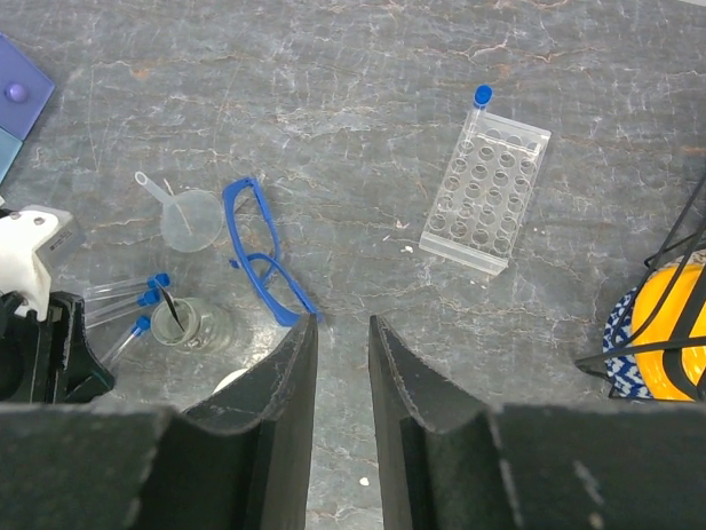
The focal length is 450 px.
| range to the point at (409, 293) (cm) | 40.4 |
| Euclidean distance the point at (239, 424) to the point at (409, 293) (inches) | 13.5 |
